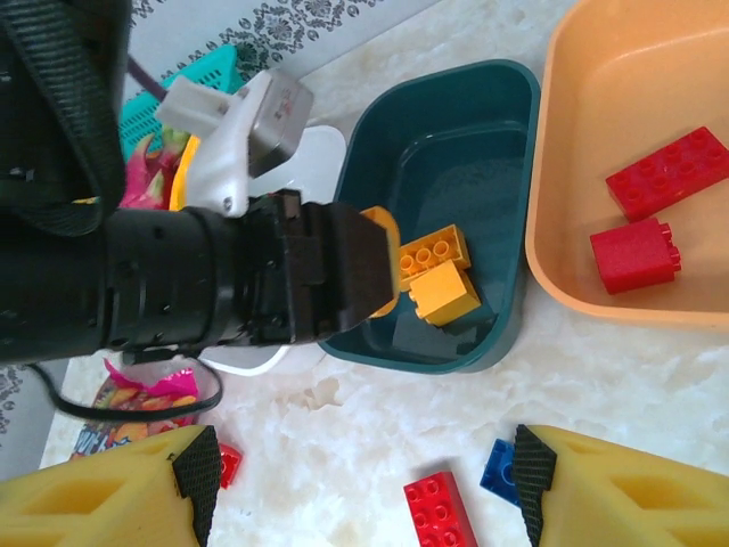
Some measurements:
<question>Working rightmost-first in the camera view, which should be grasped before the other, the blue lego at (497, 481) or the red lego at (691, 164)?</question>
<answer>The red lego.</answer>
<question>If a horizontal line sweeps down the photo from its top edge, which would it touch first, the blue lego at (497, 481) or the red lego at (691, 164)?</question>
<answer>The red lego.</answer>
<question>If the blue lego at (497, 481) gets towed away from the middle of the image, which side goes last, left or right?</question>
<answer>Left.</answer>
